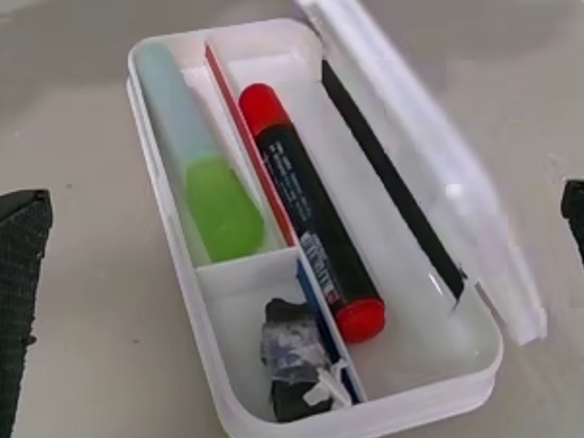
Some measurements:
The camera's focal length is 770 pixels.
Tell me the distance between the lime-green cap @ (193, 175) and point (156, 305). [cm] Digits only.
4.9

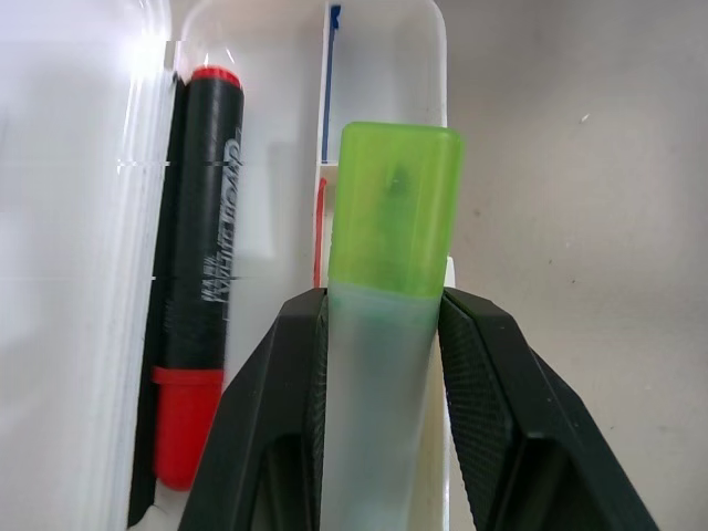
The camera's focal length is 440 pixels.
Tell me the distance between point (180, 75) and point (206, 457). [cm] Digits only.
11.7

